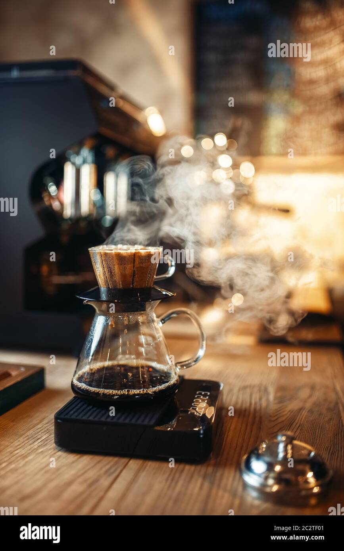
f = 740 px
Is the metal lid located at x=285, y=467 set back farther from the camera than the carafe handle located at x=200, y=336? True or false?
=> false
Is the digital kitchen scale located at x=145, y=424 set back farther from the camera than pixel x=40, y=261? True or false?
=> false
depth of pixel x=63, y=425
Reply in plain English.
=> Measured from the camera, pixel x=63, y=425 is 77.8 centimetres away.
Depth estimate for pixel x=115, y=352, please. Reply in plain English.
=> The distance from the camera to pixel x=115, y=352 is 82.8 centimetres.
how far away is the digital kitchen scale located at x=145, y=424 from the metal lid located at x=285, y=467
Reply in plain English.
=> The metal lid located at x=285, y=467 and the digital kitchen scale located at x=145, y=424 are 14.8 centimetres apart.
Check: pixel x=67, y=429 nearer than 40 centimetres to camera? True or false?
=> false
